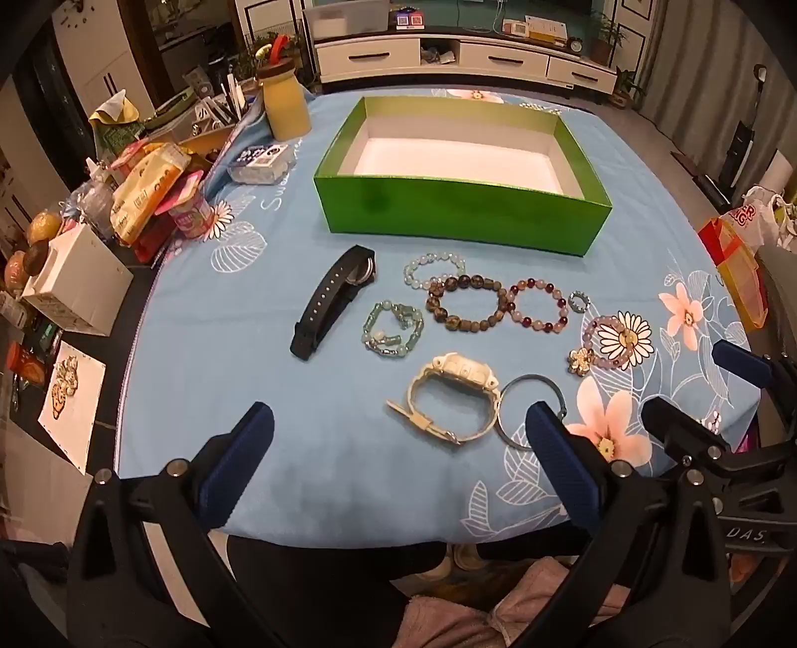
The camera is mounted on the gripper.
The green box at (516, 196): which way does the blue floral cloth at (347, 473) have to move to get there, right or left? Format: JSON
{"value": "right"}

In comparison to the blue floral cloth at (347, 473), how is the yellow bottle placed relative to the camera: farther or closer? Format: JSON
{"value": "farther"}

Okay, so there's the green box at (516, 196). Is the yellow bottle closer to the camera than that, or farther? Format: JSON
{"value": "farther"}

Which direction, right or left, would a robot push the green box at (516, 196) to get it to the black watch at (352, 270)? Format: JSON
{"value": "left"}

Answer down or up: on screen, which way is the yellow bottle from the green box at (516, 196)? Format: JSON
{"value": "up"}

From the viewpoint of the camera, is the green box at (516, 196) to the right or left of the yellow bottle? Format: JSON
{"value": "right"}

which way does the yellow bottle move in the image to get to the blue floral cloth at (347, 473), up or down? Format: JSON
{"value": "down"}

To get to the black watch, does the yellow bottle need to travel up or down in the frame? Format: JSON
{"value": "down"}

